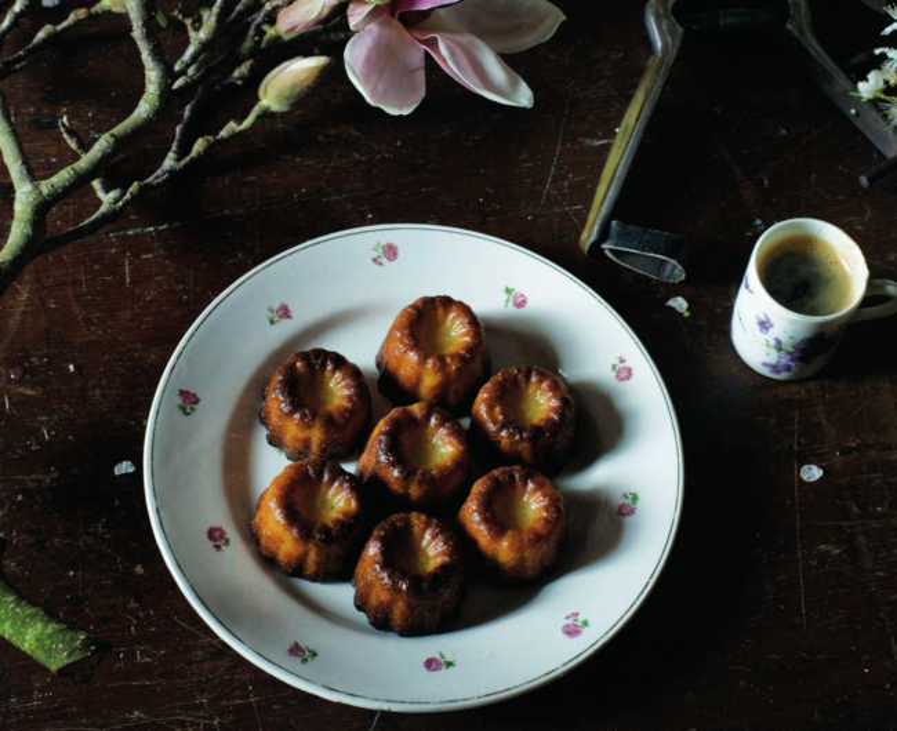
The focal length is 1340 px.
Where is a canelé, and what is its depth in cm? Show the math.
Location: (311, 520)
Edges: (309, 579), (312, 458)
Apparent size = sqrt((312 - 309)^2 + (579 - 458)^2) = 121 px
Actual size: about 5.7 cm
Depth = focal length * actual size / apparent size = 1340 * 5.7 / 121 = 63.1 cm
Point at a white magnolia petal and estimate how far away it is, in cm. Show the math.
Location: (475, 66)
Edges: (410, 28), (531, 102)
Apparent size = sqrt((531 - 410)^2 + (102 - 28)^2) = 142 px
Actual size: about 7.0 cm
Depth = focal length * actual size / apparent size = 1340 * 7.0 / 142 = 66.1 cm
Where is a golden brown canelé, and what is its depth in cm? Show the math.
Location: (410, 575)
Edges: (396, 633), (425, 515)
Apparent size = sqrt((425 - 396)^2 + (633 - 515)^2) = 122 px
Actual size: about 5.6 cm
Depth = focal length * actual size / apparent size = 1340 * 5.6 / 122 = 61.5 cm
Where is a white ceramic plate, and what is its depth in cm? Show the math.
Location: (356, 324)
Edges: (149, 432), (679, 502)
Apparent size = sqrt((679 - 149)^2 + (502 - 432)^2) = 535 px
Actual size: about 26.1 cm
Depth = focal length * actual size / apparent size = 1340 * 26.1 / 535 = 65.4 cm
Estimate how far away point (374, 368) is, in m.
0.69
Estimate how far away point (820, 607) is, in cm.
64.2
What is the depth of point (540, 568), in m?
0.63
